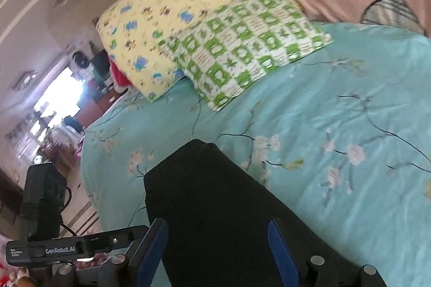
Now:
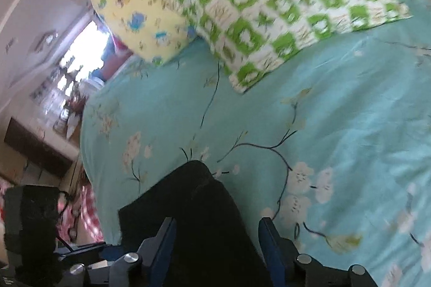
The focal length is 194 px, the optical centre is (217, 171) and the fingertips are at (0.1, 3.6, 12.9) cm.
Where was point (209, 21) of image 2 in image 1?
[194, 65]
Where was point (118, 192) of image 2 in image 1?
[124, 192]
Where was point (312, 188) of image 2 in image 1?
[268, 145]
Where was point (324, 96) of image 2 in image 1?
[269, 102]
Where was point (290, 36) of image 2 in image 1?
[247, 72]
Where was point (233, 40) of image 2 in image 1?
[211, 78]
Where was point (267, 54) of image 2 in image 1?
[232, 86]
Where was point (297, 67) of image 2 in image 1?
[252, 91]
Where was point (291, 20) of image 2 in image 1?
[247, 62]
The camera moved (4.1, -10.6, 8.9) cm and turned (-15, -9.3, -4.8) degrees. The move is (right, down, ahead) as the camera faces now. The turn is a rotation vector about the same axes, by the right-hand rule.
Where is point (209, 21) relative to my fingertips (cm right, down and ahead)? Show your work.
Same point in image 1: (194, 65)
Lens distortion: too large to triangulate
Depth ≈ 21.4 cm
Right of the camera ≈ -1.1 cm
Down from the camera ≈ -21.3 cm
Offset = (right, down, depth) - fingertips = (-1.1, -21.3, 21.4) - (0.1, 3.6, 12.9) = (-1.2, -24.9, 8.5) cm
Is that point where the fingertips would close? no
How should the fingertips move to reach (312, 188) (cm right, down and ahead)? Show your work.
Same point in image 1: (268, 145)
Lens distortion: significant, but it mostly cancels in the depth
With the camera's turn undone = (268, 145) rotated by (15, 9.3, 4.8) degrees = (314, 93)
Disparity in y = 93 - 188 = -95 px
Pixels from centre = 93 - 171 = -78 px
Depth = (focal length · move down - pixels from centre · move ahead) / disparity = (194 · (-10.6) - (-78) · 8.9) / (-95) = (-2056.4 - (-694.2)) / (-95) = -1362.2 / (-95) = 14.3 cm
Right of the camera ≈ 7.7 cm
Down from the camera ≈ 1.4 cm
Offset = (right, down, depth) - fingertips = (7.7, 1.4, 14.3) - (0.1, 3.6, 12.9) = (7.6, -2.2, 1.4) cm
Is that point where the fingertips would close? no
